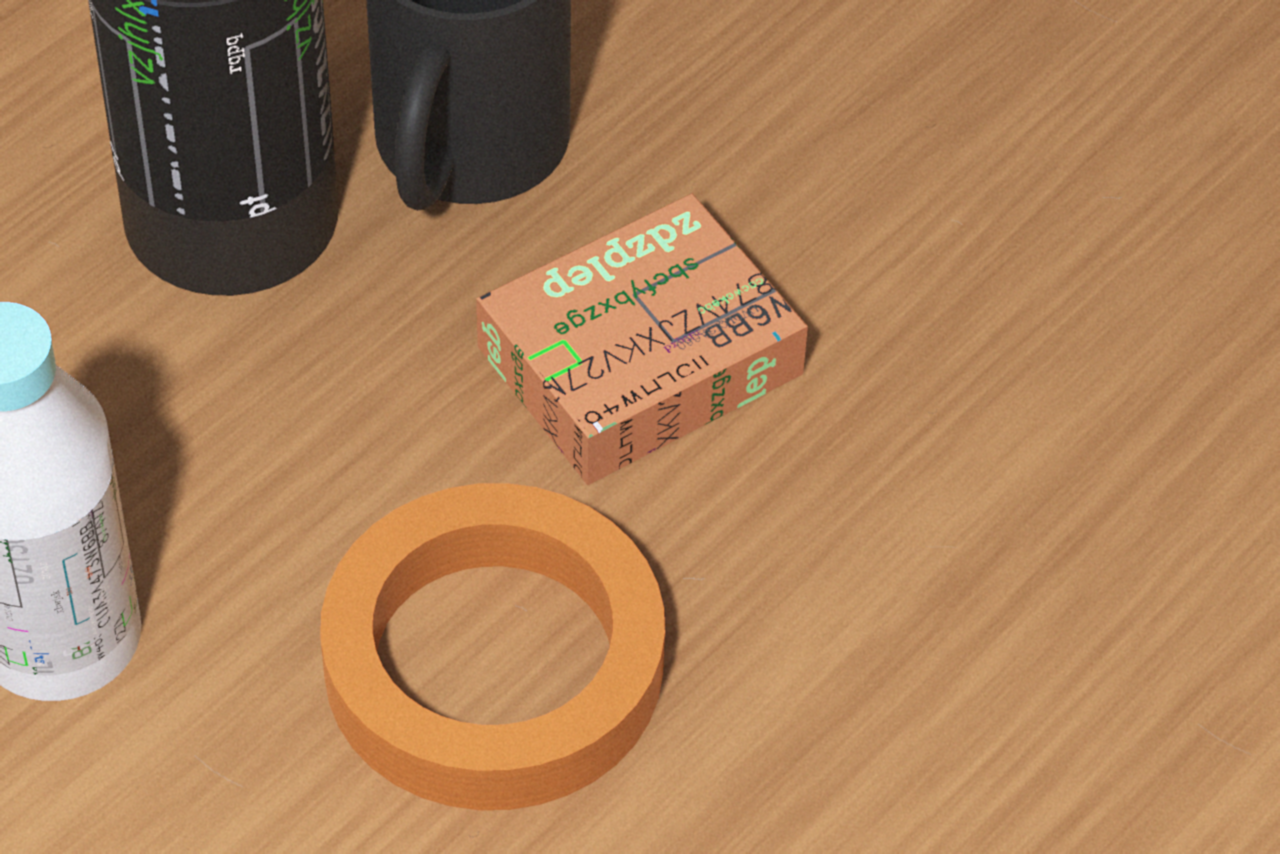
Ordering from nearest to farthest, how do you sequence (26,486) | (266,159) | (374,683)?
(26,486) → (374,683) → (266,159)

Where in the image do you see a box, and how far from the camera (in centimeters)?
(640, 337), 114.5 centimeters

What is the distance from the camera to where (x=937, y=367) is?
117.5 centimetres

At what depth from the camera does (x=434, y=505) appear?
110.6 cm

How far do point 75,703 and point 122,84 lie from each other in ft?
0.663

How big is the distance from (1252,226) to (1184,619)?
173 millimetres

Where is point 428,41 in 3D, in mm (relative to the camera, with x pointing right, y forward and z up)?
(-71, 1151, 130)

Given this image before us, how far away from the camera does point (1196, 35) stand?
4.171ft

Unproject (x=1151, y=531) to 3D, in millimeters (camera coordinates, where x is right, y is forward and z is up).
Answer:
(170, 1135, -35)

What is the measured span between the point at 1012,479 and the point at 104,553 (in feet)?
1.007

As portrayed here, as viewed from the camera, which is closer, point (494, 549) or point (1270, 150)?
point (494, 549)

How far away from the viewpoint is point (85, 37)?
4.132 feet

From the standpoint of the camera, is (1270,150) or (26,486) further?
(1270,150)

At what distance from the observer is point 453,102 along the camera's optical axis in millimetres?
1172

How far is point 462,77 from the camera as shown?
1162mm

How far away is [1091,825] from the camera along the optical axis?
1.068m

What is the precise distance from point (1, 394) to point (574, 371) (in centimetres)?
22.5

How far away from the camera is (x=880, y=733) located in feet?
3.564
